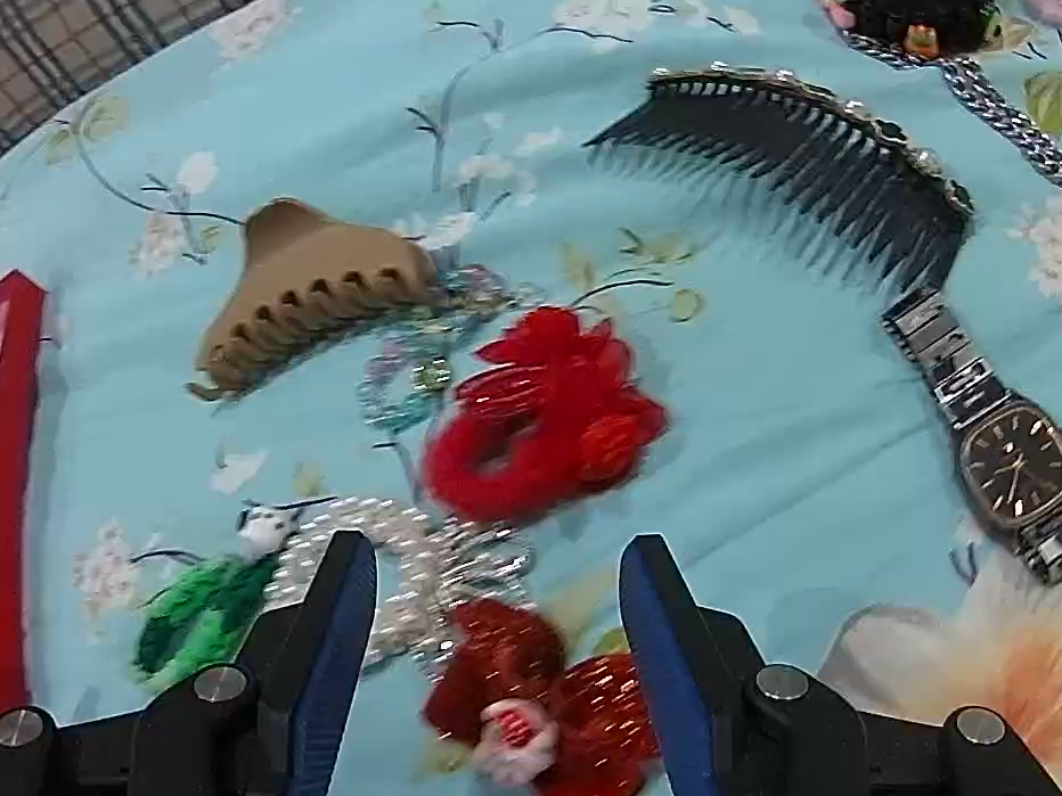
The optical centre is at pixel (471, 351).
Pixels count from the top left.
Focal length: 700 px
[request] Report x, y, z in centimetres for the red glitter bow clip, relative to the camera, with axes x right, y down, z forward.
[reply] (1.5, 7.6, 14.1)
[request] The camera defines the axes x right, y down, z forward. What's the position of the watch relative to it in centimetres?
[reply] (12.1, 2.3, 12.8)
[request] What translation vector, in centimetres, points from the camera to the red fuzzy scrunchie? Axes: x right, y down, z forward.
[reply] (1.2, 1.7, 18.4)
